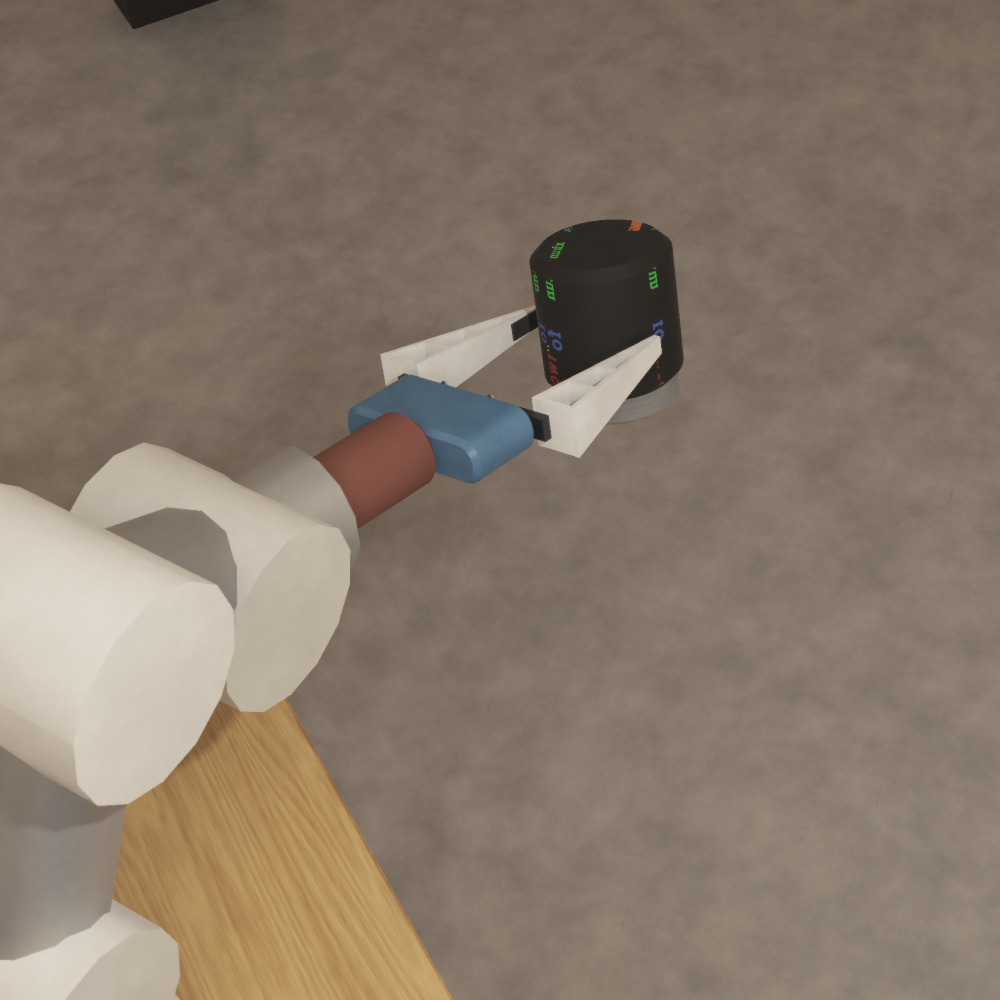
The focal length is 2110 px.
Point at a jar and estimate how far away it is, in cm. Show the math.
Location: (609, 306)
Edge pixels: (539, 330), (678, 313)
Span in pixels = √((678 − 539)² + (330 − 313)²) = 140 px
Physical span ≈ 7.9 cm
Distance from the camera = focal length × physical span / span in pixels = 2110 × 7.9 / 140 = 119.1 cm
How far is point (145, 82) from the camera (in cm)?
292.7
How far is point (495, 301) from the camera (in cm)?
259.0
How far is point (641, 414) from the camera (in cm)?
119.9
